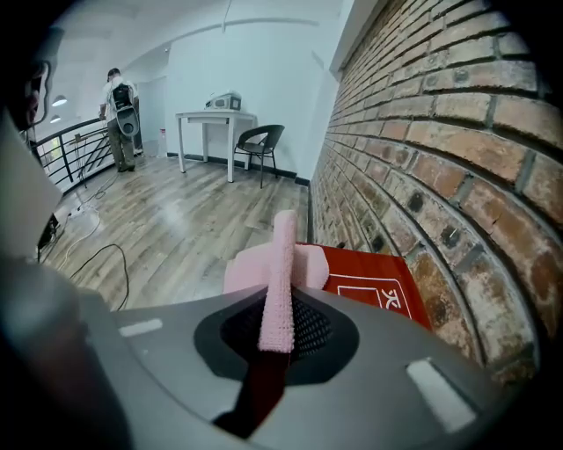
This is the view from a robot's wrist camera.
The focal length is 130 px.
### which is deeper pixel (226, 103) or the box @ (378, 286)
pixel (226, 103)

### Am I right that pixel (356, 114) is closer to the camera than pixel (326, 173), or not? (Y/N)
Y

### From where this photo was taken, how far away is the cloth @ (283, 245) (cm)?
10.8

